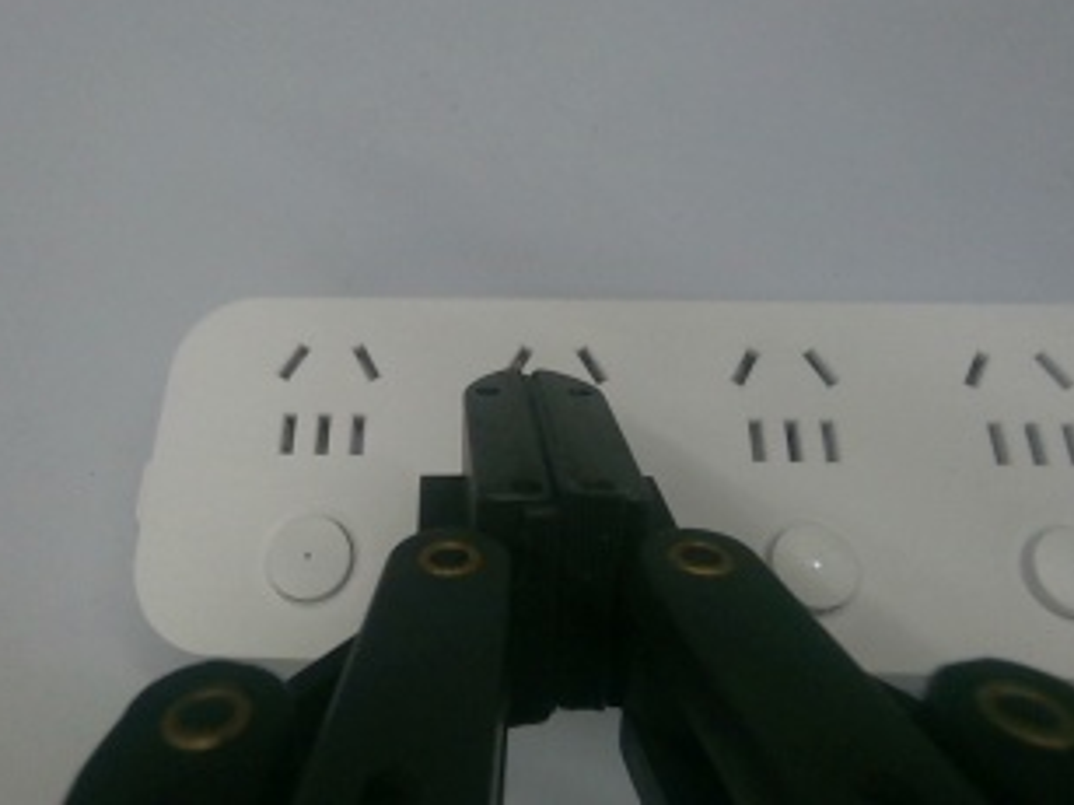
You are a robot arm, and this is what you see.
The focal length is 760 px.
Q1. Should I tell a person facing the camera to turn to their left from the white power strip to find the round button @ (306, 565)?
A1. No.

Q2. If a robot misplaced the white power strip onto the round button @ (306, 565)'s location, which direction in the image fixes it, right or left?
A2. Right.

